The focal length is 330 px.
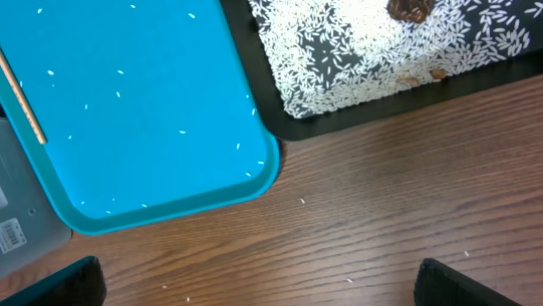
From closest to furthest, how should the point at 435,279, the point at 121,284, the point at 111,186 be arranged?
the point at 435,279 < the point at 111,186 < the point at 121,284

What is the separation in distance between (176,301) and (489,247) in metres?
0.34

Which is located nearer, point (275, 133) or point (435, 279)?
point (435, 279)

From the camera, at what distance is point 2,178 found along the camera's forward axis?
35.2cm

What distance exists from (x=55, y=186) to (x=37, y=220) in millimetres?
44

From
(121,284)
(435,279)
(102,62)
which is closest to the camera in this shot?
(435,279)

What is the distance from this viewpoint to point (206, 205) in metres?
0.33

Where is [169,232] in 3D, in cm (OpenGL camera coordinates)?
(-11.8, -9.2, -37.0)

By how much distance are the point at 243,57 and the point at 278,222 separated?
16.2 cm

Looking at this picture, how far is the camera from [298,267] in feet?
1.10

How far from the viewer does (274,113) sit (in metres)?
0.28

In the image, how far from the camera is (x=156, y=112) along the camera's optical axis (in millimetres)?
322

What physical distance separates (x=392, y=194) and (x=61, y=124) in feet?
1.18

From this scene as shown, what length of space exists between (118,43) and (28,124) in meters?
0.17

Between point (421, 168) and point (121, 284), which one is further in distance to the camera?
point (121, 284)

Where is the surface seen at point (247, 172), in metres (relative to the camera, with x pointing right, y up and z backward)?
(-0.024, -0.018, -0.315)

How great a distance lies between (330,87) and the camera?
0.27 metres

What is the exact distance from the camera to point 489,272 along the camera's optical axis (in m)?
0.28

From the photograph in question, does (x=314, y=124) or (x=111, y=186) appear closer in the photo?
(x=314, y=124)

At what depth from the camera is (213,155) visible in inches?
12.59

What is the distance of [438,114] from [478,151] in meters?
0.04

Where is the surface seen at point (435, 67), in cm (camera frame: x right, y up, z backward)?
(12.2, 6.4, -24.7)

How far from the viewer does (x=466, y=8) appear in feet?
0.76
